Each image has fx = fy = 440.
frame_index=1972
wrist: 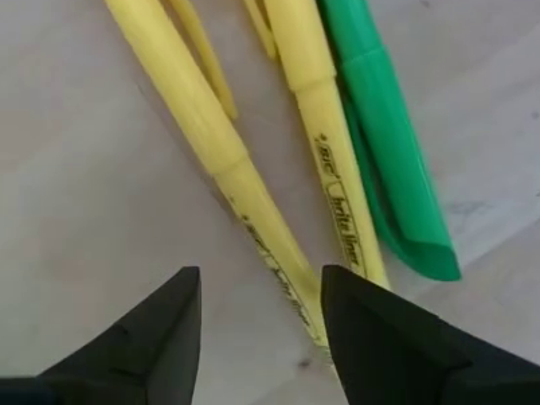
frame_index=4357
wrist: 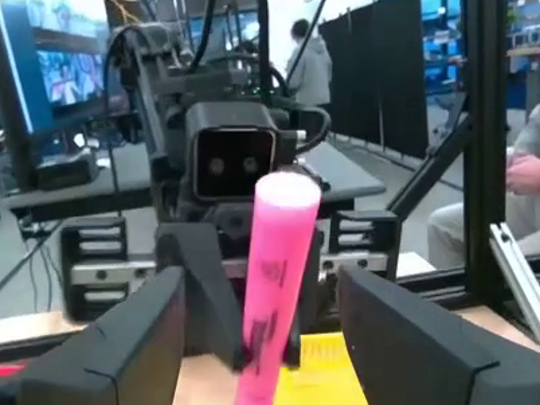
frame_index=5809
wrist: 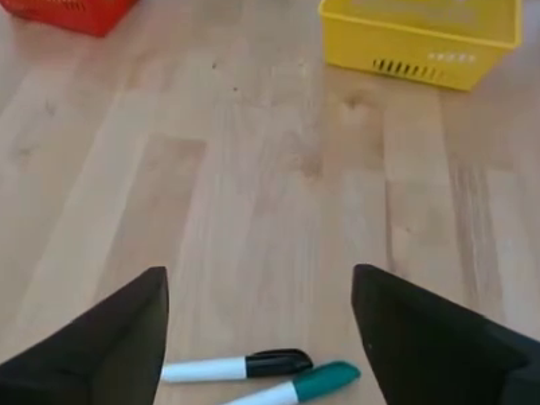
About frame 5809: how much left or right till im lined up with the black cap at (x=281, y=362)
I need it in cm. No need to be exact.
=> right 3 centimeters
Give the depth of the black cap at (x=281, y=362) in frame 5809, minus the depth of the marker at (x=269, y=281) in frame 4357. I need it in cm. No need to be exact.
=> 11 centimeters
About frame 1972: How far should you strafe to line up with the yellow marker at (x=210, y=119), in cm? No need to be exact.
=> left 1 centimeter
